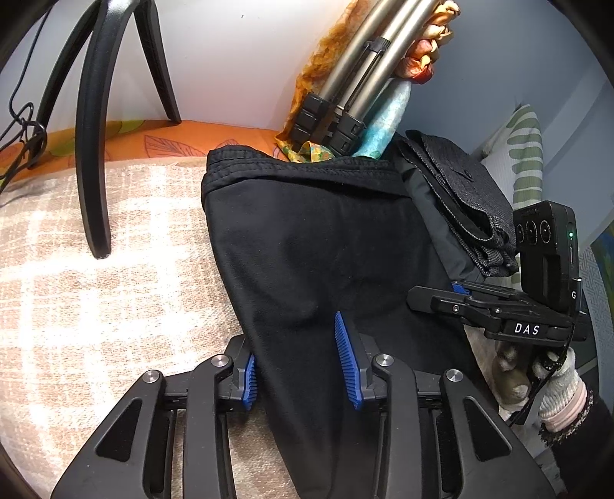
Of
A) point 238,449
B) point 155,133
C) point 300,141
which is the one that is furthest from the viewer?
point 300,141

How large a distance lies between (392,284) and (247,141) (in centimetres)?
19.9

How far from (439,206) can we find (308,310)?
21.6cm

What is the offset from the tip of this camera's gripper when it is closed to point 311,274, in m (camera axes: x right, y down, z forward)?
(0.005, -0.025, -0.012)

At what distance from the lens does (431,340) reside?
5.70 inches

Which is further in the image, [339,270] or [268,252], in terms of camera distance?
[339,270]

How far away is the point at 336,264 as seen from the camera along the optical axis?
0.13m

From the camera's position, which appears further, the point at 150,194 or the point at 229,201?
the point at 150,194

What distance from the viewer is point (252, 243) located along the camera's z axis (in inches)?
4.14

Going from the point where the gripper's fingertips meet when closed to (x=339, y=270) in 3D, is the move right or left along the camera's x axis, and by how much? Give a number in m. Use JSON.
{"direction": "right", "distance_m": 0.021}

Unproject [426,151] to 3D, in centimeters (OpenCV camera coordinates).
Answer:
(17.0, -14.2, 27.1)

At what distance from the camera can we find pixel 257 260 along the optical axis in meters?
0.10

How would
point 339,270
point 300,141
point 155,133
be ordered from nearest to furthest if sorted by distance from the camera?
point 339,270 < point 155,133 < point 300,141

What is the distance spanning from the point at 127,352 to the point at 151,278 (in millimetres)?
42

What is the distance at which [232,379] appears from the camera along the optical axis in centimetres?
6.9

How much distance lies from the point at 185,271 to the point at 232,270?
40 mm

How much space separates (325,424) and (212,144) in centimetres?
23.4

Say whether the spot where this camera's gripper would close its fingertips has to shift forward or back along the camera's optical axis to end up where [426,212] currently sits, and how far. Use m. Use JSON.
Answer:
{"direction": "forward", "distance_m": 0.111}

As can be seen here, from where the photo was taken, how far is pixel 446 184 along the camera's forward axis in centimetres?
24.4

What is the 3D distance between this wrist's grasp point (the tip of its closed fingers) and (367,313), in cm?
4.0

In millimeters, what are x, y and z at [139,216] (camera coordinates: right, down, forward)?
(-102, -24, 121)

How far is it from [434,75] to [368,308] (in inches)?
14.43

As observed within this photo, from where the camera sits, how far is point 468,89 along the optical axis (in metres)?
0.28

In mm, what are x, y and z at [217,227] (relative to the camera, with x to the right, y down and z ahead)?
(-39, -12, 102)

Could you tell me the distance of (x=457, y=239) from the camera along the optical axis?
0.22 metres

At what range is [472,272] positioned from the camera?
208mm

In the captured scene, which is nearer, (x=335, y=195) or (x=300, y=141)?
(x=335, y=195)
